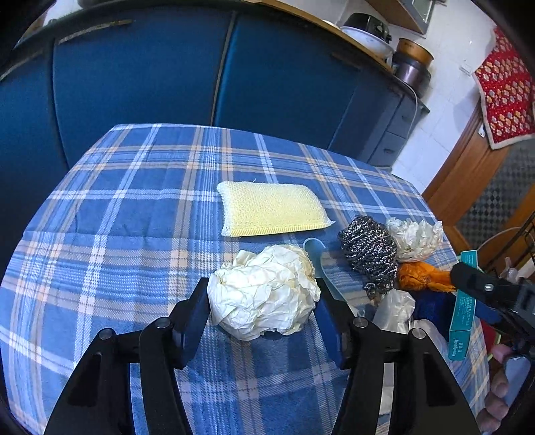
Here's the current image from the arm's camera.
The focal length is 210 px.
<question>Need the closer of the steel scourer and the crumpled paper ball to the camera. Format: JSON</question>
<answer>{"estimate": "crumpled paper ball"}</answer>
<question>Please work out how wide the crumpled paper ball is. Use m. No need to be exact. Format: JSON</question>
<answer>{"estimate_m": 0.05}</answer>
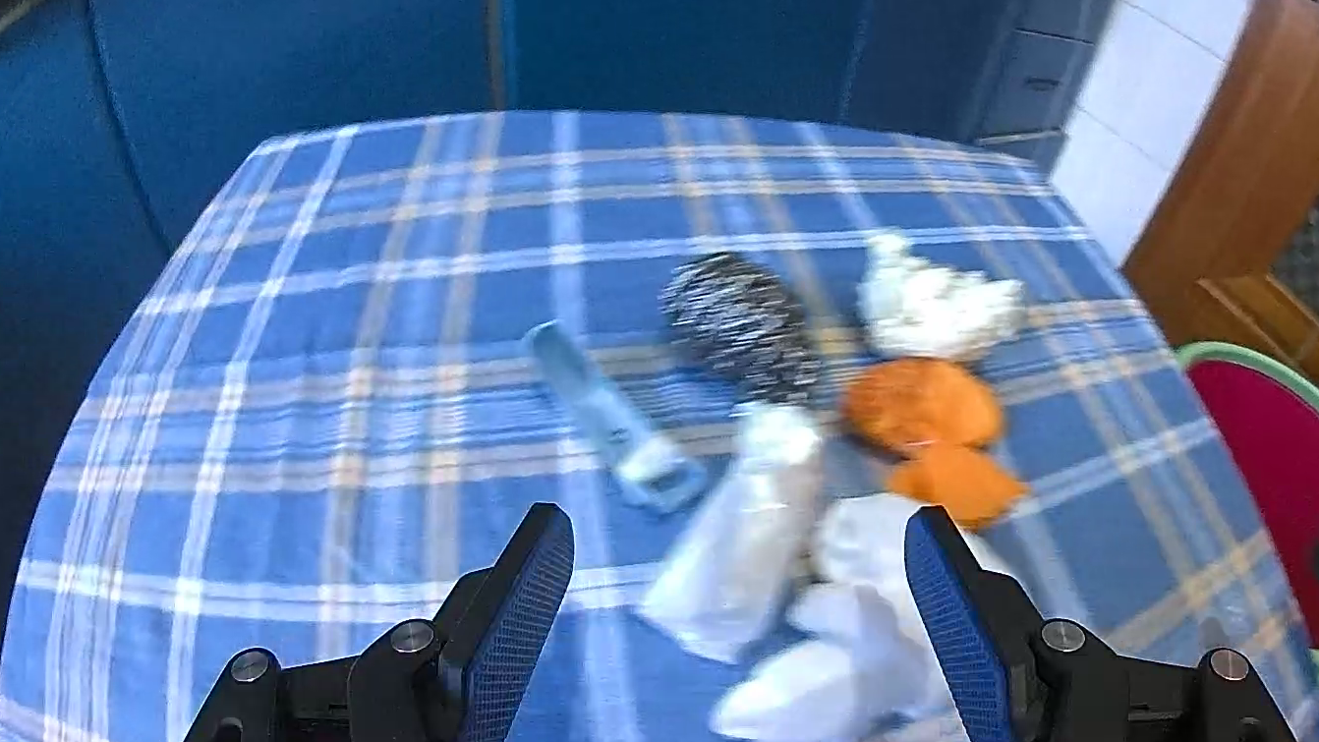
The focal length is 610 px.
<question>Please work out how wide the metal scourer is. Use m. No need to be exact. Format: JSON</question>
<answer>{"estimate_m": 0.04}</answer>
